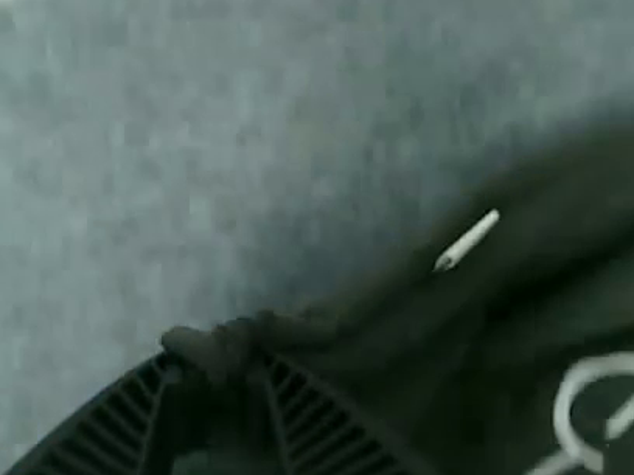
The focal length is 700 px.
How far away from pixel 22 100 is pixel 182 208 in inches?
2.15

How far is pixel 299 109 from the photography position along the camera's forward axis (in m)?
0.192

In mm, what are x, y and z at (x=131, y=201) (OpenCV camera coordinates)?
(-50, -10, 189)

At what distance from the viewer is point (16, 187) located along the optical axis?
18.8cm

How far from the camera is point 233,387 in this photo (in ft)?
0.411

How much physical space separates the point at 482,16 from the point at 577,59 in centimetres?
2.7

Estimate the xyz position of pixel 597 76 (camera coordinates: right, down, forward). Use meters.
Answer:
(0.072, -0.042, 0.192)

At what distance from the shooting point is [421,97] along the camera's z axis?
192 millimetres

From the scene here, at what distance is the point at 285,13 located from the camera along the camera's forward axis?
0.194 metres

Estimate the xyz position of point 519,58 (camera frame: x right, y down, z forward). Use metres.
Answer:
(0.053, -0.047, 0.193)

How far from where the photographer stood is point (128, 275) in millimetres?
186

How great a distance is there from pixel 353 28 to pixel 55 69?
0.083m

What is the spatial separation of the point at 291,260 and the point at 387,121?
0.148ft

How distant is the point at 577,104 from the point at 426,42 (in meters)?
0.042

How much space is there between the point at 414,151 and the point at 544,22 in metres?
0.047

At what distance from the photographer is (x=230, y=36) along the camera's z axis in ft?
0.634

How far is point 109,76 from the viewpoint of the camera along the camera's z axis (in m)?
0.191

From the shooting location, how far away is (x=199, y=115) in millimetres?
191
